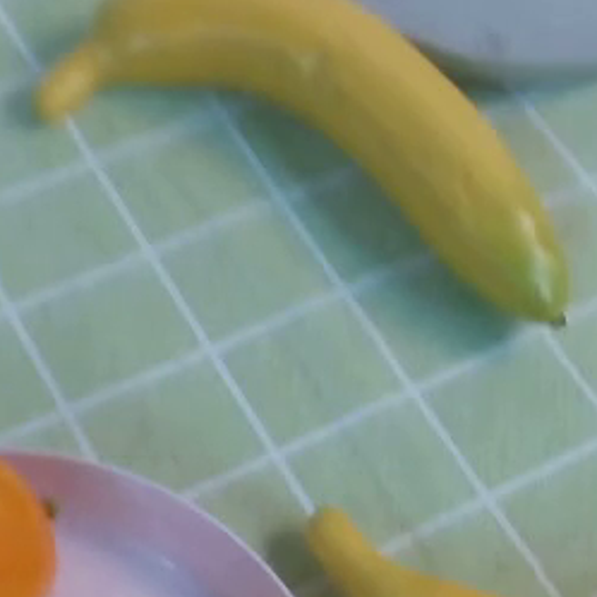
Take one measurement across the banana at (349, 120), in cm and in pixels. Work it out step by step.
Actual size: about 15.0 cm
Edges: (97, 16), (537, 199)
Apparent size = sqrt((537 - 97)^2 + (199 - 16)^2) = 477 px
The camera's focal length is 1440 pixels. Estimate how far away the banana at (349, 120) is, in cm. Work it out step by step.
Depth = focal length * actual size / apparent size = 1440 * 15.0 / 477 = 45.3 cm
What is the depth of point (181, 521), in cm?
37.8
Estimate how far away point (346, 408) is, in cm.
41.7
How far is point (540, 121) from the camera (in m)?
0.47
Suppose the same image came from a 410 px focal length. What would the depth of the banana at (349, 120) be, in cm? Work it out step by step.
Depth = focal length * actual size / apparent size = 410 * 15.0 / 477 = 12.9 cm
